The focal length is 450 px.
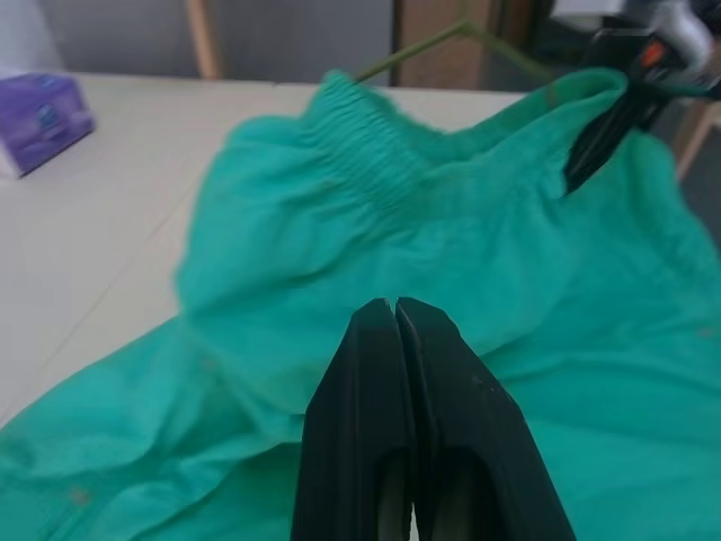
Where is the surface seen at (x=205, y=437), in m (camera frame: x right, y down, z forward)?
(-0.071, 0.075, 0.199)

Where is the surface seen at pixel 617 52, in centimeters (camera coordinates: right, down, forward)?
(13.3, -11.4, 22.5)

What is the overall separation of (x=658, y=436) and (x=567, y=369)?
0.049 metres

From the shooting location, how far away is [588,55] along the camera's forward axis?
0.229 metres

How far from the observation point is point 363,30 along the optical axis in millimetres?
815

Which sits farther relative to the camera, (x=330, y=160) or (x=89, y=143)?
(x=89, y=143)

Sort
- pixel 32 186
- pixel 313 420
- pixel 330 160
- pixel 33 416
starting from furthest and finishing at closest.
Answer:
pixel 32 186 > pixel 33 416 > pixel 330 160 > pixel 313 420

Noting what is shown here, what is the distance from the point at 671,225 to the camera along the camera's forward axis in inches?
9.96

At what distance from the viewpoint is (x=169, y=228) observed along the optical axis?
368 mm

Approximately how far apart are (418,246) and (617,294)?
0.513ft

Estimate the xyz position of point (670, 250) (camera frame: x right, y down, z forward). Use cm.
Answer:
(18.1, -1.3, 25.6)

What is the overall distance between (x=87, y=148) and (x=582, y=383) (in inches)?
20.84

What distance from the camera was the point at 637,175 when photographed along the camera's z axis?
24.9 centimetres

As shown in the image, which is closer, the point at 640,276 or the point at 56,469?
the point at 56,469

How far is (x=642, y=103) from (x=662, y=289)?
10.8cm

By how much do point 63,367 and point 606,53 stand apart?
0.353 metres

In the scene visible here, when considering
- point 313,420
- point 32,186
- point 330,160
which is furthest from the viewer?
point 32,186

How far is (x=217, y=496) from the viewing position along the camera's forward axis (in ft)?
0.613

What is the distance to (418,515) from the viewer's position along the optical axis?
0.218ft

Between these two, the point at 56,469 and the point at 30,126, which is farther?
the point at 30,126

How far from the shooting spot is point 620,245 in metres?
0.261

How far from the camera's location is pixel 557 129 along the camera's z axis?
0.213 m

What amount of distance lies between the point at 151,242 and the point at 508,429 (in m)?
0.351
